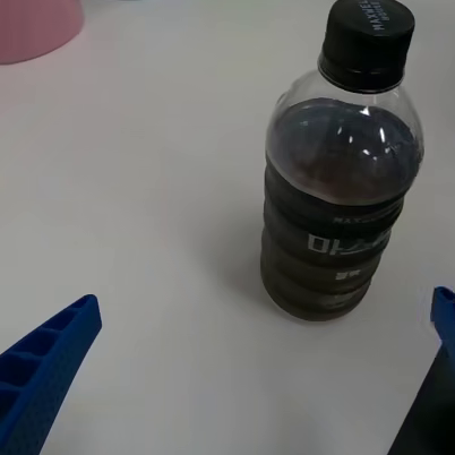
[request] The bottle: how wide? Answer in m. Digits only.
[reply] 0.066
[request] Quick one: depth of the bottle? Answer in m. Digits only.
[reply] 0.176
